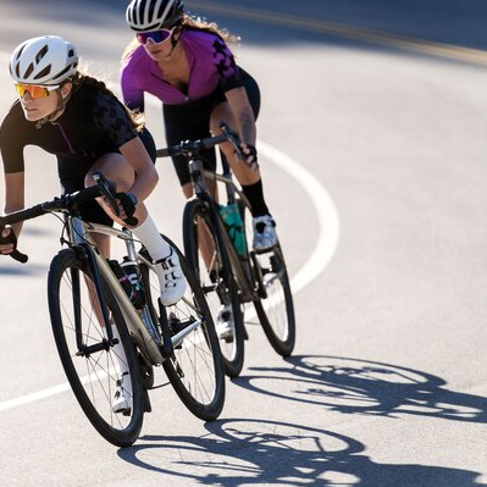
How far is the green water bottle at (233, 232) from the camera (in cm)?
1795.3
